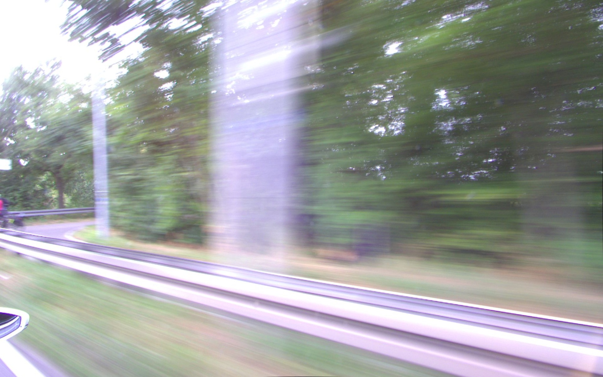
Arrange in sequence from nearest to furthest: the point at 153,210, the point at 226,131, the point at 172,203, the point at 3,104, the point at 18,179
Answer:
1. the point at 226,131
2. the point at 172,203
3. the point at 153,210
4. the point at 3,104
5. the point at 18,179

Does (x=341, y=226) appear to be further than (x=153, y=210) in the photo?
No

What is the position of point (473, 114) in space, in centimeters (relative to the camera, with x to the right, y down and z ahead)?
(454, -202, 815)

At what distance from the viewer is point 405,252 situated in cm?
763

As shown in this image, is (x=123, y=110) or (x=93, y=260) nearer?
(x=93, y=260)

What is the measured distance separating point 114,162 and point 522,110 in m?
13.4

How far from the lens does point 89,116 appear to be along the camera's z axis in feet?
44.9

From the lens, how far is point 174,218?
33.8 feet

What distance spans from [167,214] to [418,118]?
8298 mm

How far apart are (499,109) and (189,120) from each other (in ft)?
24.3

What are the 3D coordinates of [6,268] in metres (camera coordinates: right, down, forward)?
(-5.58, 1.34, 5.83)

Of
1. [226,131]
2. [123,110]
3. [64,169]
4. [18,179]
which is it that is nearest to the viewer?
[226,131]

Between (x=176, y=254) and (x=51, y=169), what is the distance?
19.5 metres

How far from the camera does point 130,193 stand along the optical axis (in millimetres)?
12213

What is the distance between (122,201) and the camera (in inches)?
469

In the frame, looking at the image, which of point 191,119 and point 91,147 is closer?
point 191,119

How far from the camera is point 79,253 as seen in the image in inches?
176

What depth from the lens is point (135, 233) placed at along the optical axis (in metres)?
11.6

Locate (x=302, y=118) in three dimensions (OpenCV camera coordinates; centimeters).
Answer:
(2, -155, 659)

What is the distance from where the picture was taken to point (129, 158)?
12.1 m

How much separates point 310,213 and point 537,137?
15.2ft

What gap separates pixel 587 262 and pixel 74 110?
16.4m

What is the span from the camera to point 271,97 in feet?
8.92
